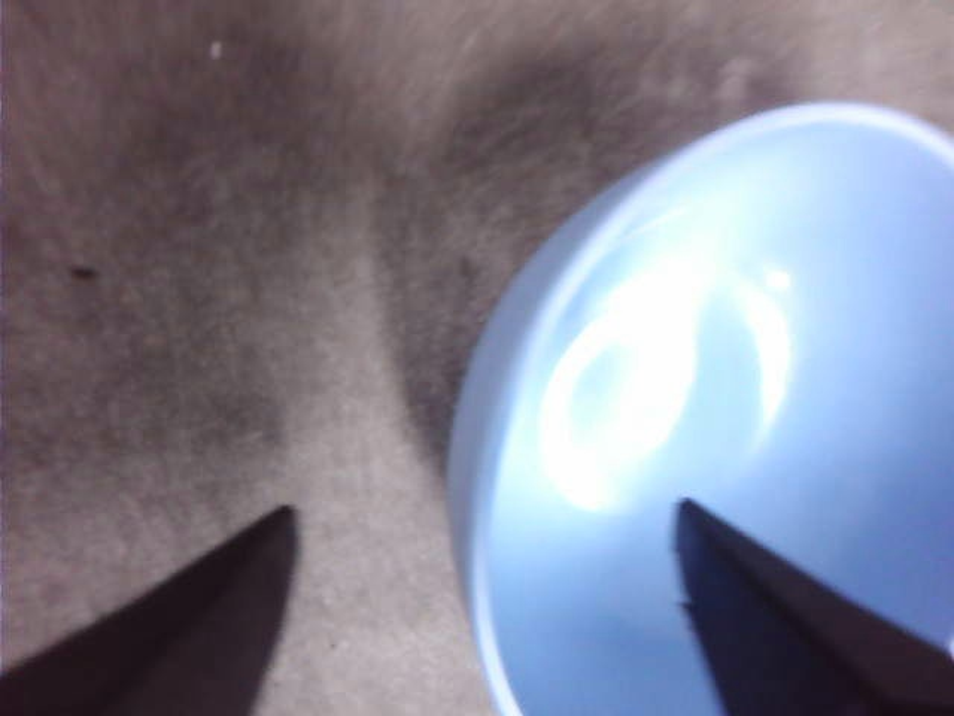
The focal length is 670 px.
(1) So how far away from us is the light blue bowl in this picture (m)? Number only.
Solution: 0.174
